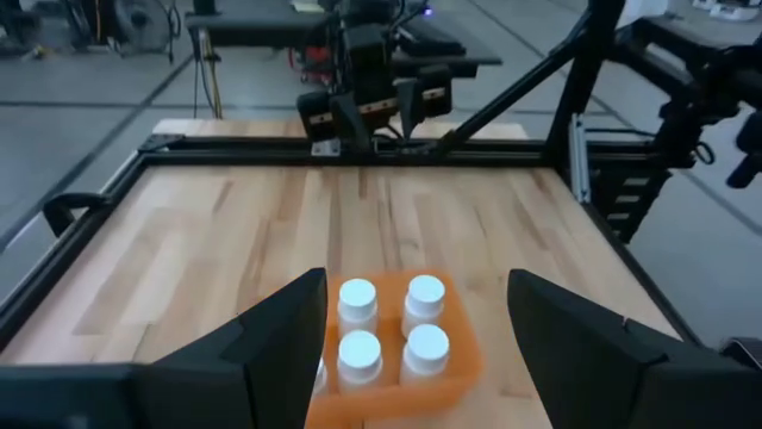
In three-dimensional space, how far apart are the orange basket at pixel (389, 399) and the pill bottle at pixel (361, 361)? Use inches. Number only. 2.0
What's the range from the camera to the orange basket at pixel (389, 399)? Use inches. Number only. 13.3
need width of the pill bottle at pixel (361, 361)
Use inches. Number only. 1.5
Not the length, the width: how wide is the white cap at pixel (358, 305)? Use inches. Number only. 1.3
